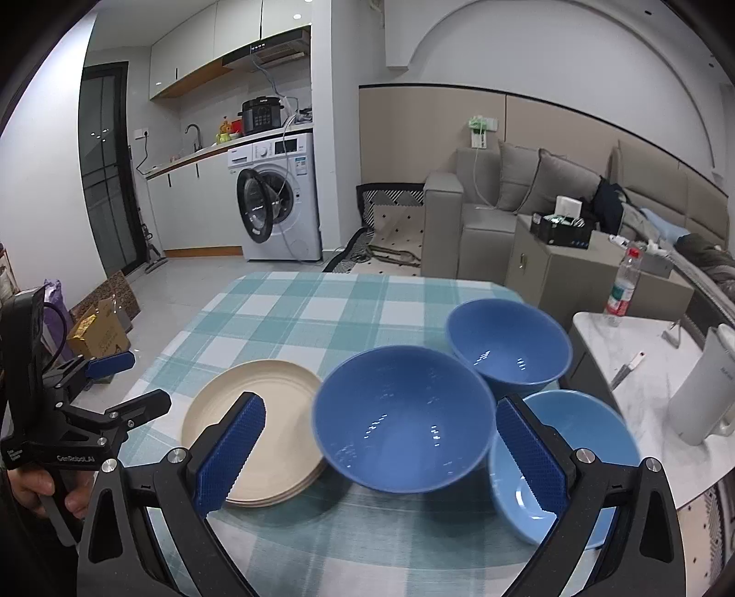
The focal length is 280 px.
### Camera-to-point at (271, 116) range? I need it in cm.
137.2

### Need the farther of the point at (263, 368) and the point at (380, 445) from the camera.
point at (263, 368)

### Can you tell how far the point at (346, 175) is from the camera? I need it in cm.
164.4

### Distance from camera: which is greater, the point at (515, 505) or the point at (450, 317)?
point at (450, 317)

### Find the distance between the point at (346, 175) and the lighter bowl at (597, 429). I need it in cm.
182.2

